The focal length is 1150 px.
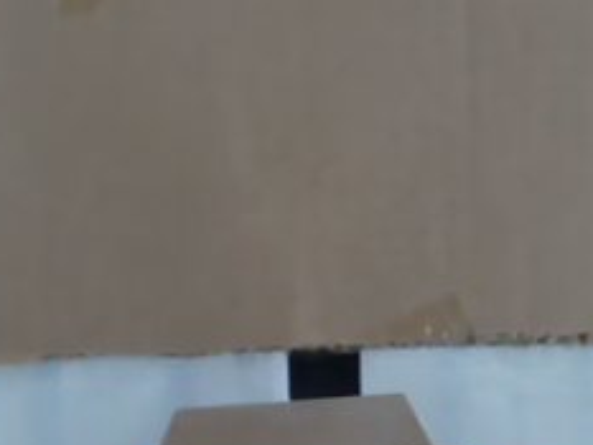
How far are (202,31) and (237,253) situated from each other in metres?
0.065

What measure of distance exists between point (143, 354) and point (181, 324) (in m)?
0.014

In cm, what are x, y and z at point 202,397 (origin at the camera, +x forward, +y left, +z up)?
(33.8, 2.8, -5.1)

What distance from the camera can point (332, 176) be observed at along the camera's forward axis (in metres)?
0.331

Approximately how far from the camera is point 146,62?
12.98 inches

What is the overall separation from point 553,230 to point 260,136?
89 millimetres

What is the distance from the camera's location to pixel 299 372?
338 mm

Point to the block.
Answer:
(299,431)

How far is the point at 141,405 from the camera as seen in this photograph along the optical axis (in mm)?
339

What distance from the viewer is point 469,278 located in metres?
0.332

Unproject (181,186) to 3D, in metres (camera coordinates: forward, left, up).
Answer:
(0.331, 0.033, 0.010)

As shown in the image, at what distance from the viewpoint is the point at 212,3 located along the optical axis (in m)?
0.329

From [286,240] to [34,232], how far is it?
7.3 cm

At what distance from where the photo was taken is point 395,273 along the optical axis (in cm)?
33.2

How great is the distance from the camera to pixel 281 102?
1.082 feet
